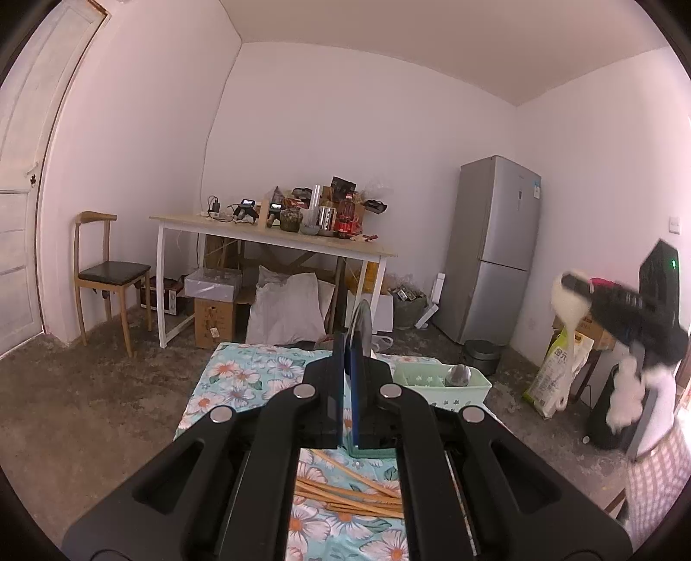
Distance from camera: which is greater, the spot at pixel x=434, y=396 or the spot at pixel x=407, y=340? the spot at pixel x=407, y=340
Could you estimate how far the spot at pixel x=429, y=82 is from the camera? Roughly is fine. approximately 7 feet
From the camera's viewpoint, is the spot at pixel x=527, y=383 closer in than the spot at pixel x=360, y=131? yes
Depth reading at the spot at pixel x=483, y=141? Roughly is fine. approximately 8 feet
